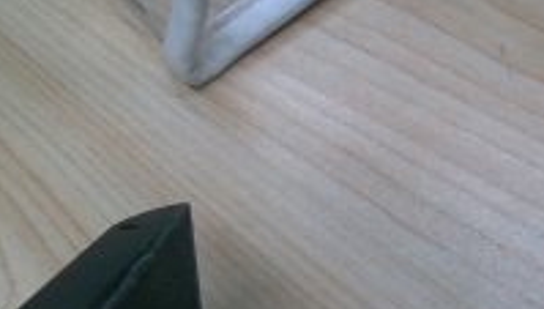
Tell me if point column 45, row 69 is nearer to the camera than 7 centimeters.
=> No.
Tell me if point column 375, row 228 is nearer to the camera than 7 centimeters.
=> No.
Tell me if point column 477, row 269 is nearer to the camera than 5.5 centimeters.
=> No.
Tell me if point column 433, row 269 is nearer to the camera than 5 centimeters.
=> No.
Tell me if point column 140, row 228 is nearer to the camera than 10 centimeters.
=> Yes.
